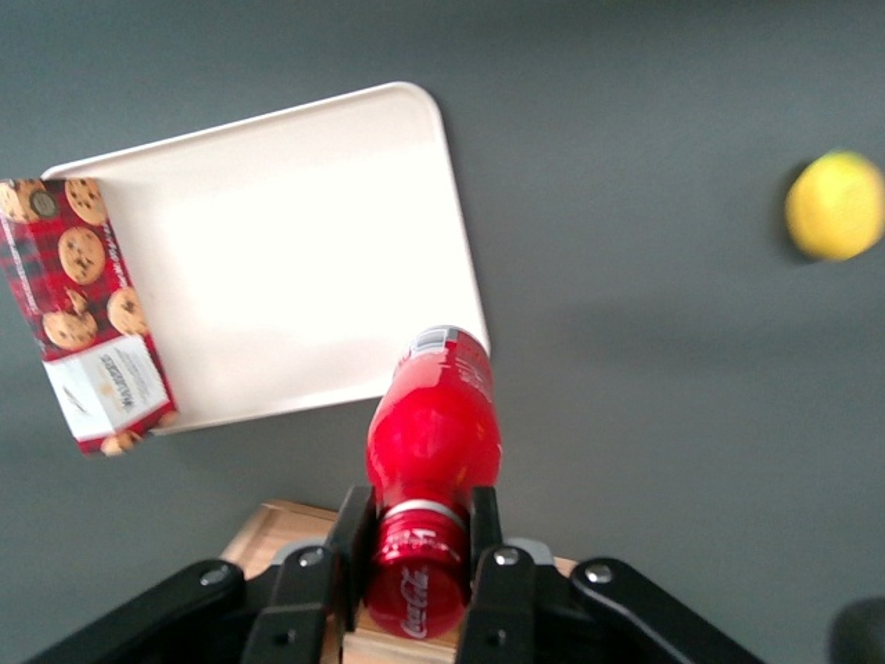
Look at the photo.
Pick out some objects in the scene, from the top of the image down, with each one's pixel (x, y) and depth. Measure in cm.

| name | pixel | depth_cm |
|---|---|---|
| yellow lemon | [835, 208] | 40.5 |
| white rectangular tray | [285, 260] | 48.4 |
| cookie box | [68, 275] | 44.2 |
| light wooden block | [275, 524] | 53.0 |

